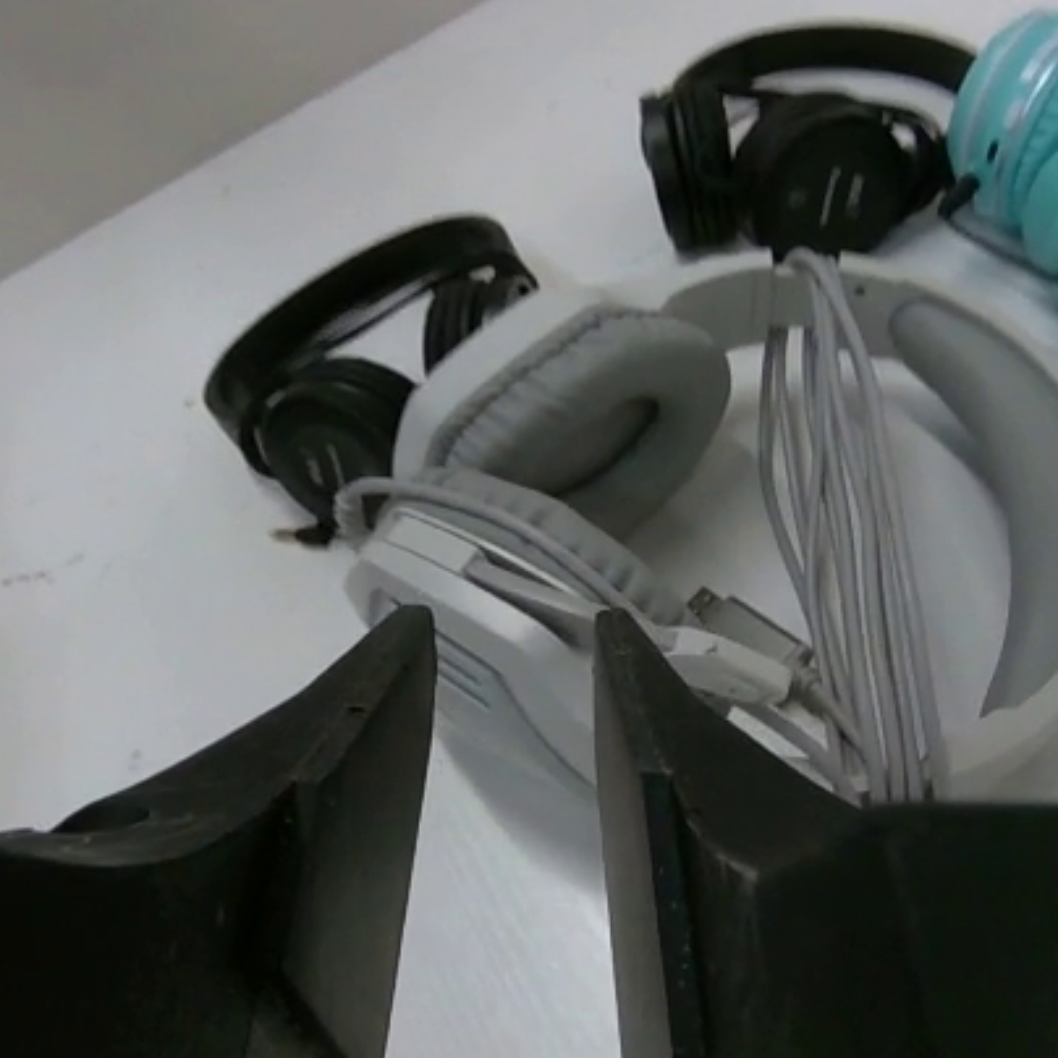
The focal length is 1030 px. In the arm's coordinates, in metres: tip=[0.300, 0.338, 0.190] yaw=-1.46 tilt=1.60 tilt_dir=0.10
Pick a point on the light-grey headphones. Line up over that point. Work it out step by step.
Light-grey headphones: at (564, 422)
Where the gripper would land: (702, 986)
Error right in the image ≈ -0.015 m
Error up in the image ≈ 0.134 m
Image right, in the arm's axes = (cos(yaw), sin(yaw)) = (cos(-1.46), sin(-1.46)) = (0.111, -0.994)
Image up, in the arm's axes = (-sin(yaw), cos(yaw)) = (0.994, 0.111)
Move = error right · image right + error up · image up = -0.015 · (0.111, -0.994) + 0.134 · (0.994, 0.111) = (0.132, 0.030) m
Goal = tip + move = (0.300, 0.338) + (0.132, 0.030) = (0.432, 0.368) m
Distance to move = √(0.132² + 0.030²) = 0.135 m
Lined up before moving (within 0.02 m)? 0.135 ≥ 0.02, so no
